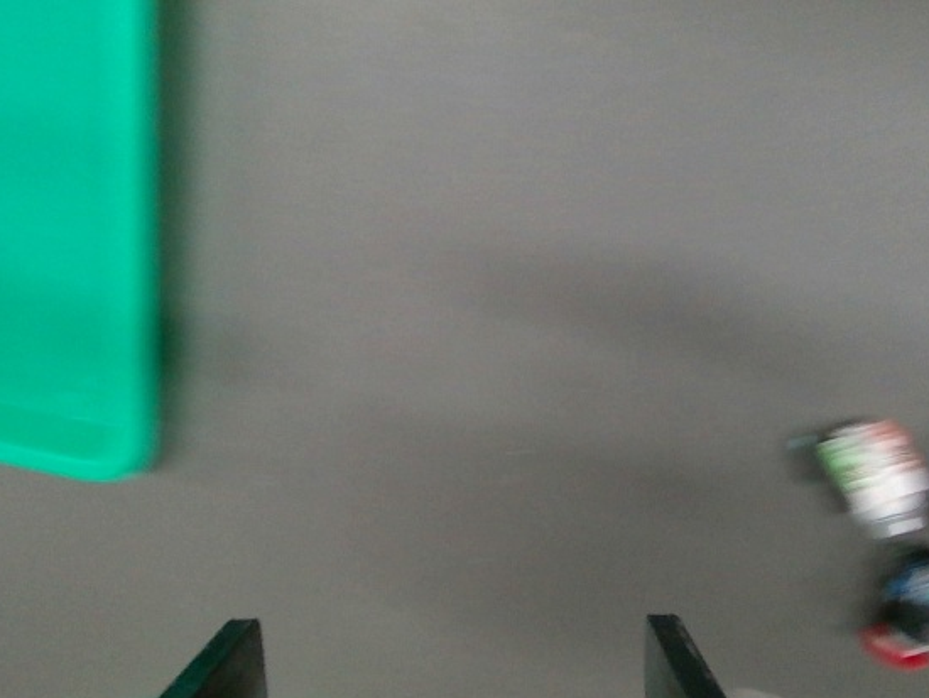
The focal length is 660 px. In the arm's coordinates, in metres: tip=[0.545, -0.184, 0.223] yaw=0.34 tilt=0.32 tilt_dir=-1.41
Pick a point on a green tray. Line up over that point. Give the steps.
Green tray: at (56, 328)
Where the gripper would land: (502, 362)
Gap right in the picture ≈ -0.261 m
Gap up in the picture ≈ 0.023 m
Picture right, in the arm's axes = (cos(yaw), sin(yaw)) = (cos(0.34), sin(0.34)) = (0.943, 0.333)
Picture up, in the arm's axes = (-sin(yaw), cos(yaw)) = (-0.333, 0.943)
Move = gap right × picture right + gap up × picture up = -0.261 × (0.943, 0.333) + 0.023 × (-0.333, 0.943) = (-0.254, -0.065) m
Goal = tip + move = (0.545, -0.184) + (-0.254, -0.065) = (0.291, -0.249) m
Length of the move = √((-0.254)² + (-0.065)²) = 0.262 m
Lined up before the move (within 0.02 m)? 0.262 ≥ 0.02, so no
